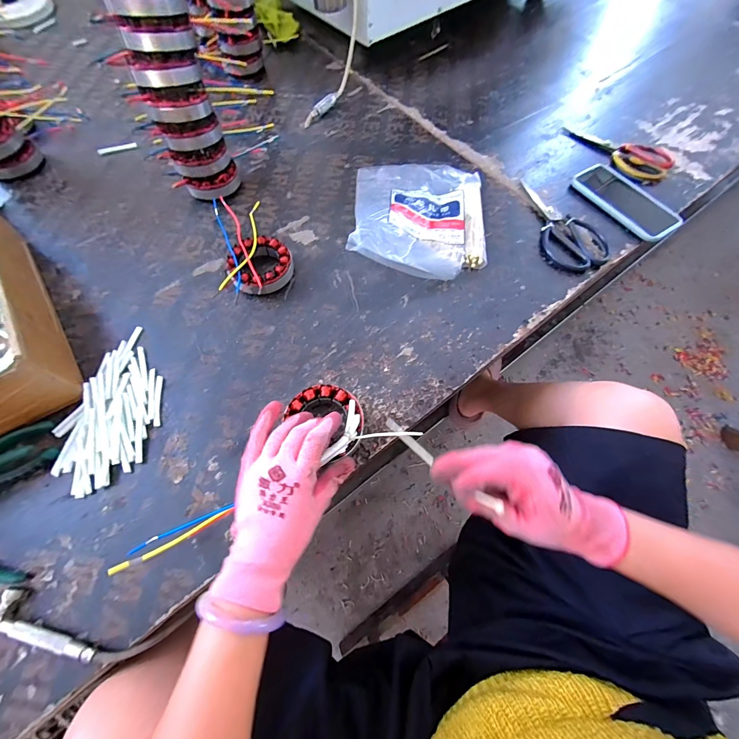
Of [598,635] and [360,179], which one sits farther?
[360,179]

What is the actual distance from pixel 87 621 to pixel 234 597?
17.2 centimetres

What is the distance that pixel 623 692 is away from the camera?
30.6cm

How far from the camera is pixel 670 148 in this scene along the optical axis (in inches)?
24.20

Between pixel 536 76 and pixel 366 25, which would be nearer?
pixel 366 25

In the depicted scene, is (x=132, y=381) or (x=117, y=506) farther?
(x=132, y=381)

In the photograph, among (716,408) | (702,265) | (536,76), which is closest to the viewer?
(536,76)

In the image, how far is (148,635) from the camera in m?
0.303

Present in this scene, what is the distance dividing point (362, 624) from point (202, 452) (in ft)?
2.139

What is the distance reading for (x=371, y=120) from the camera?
2.064 feet

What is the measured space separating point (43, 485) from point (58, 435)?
0.174ft

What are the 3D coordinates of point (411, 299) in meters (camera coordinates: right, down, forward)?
(0.059, -0.097, 0.462)

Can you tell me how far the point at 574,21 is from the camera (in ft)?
2.765

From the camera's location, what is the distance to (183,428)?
14.94 inches

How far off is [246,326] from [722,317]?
57.11 inches

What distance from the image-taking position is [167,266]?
1.577 feet

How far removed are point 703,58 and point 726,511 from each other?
3.607 ft

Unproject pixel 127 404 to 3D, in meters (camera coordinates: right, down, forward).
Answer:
(-0.277, 0.040, 0.379)

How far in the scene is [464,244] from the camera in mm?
482

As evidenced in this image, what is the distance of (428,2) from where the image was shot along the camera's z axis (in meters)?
0.681

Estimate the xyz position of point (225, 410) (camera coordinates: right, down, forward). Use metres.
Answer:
(-0.169, 0.048, 0.389)

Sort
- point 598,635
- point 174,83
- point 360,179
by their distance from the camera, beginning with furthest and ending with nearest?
point 360,179
point 174,83
point 598,635

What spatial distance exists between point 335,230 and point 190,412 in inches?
13.26
